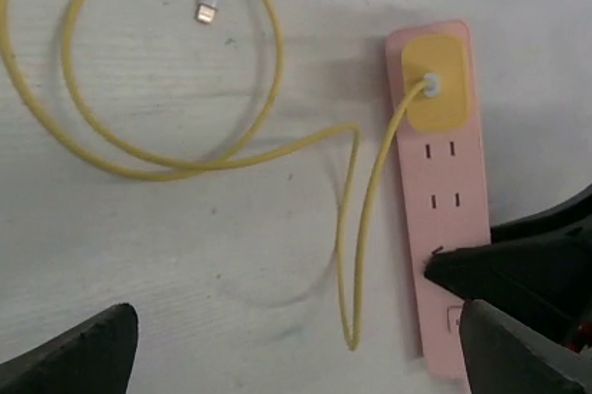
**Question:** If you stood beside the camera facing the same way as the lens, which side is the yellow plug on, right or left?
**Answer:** Right.

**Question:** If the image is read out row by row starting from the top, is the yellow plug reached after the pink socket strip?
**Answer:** No.

